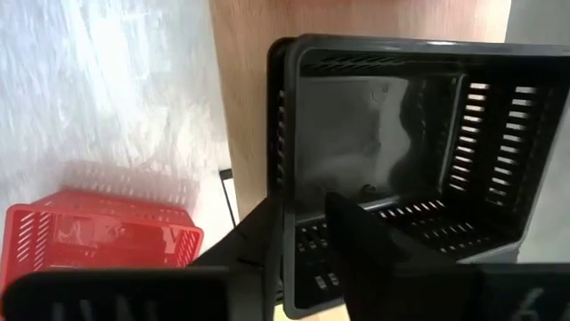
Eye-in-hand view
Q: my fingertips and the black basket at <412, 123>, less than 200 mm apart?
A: Yes
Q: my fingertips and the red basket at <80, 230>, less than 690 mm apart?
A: Yes
